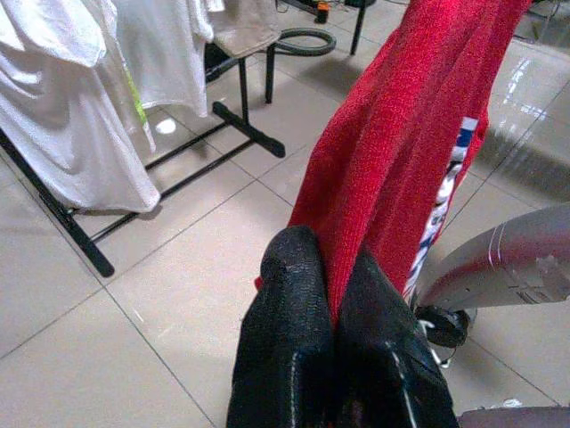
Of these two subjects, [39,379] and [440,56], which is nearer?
[440,56]

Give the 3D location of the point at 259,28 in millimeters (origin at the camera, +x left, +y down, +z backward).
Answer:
(77, -517, -1008)

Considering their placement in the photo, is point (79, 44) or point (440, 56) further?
point (79, 44)

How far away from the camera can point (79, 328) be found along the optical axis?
2.829 ft

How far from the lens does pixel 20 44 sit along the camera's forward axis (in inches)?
25.06

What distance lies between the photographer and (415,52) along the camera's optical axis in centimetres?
7.0

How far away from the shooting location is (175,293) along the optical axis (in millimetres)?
919

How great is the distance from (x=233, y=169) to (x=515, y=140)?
1.04 meters

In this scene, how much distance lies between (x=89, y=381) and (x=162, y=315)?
0.660 ft

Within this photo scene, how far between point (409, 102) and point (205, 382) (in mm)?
866

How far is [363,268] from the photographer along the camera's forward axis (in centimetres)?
6.8

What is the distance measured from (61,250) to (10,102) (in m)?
0.42

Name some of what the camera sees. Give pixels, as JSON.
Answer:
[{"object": "red cloth", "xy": [392, 168]}]

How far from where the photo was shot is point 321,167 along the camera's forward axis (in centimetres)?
10.1

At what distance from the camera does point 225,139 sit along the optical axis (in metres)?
1.28

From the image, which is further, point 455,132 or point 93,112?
point 93,112

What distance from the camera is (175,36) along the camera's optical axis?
2.757 feet

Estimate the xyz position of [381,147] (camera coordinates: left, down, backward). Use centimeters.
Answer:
(-1.8, -1.2, -6.7)
